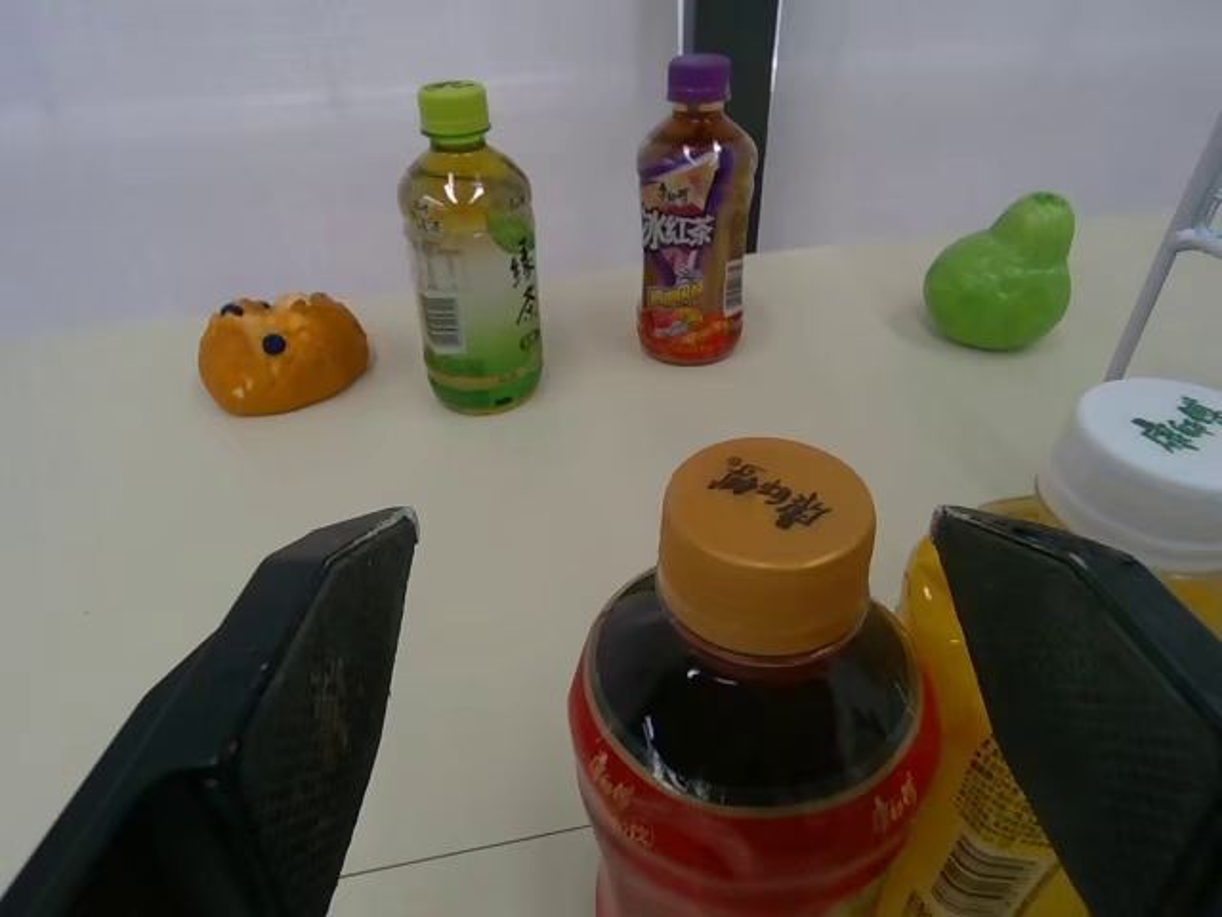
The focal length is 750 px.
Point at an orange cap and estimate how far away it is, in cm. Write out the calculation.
Location: (766, 524)
Edges: (754, 658), (776, 440)
Apparent size = sqrt((776 - 754)^2 + (658 - 440)^2) = 219 px
Actual size ≈ 3.2 cm
Distance from the camera = focal length * actual size / apparent size = 750 * 3.2 / 219 = 11.0 cm
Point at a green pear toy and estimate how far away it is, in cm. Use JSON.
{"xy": [1005, 279], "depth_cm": 41.3}
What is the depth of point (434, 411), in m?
0.408
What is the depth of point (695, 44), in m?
0.593
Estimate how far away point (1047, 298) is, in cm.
41.3
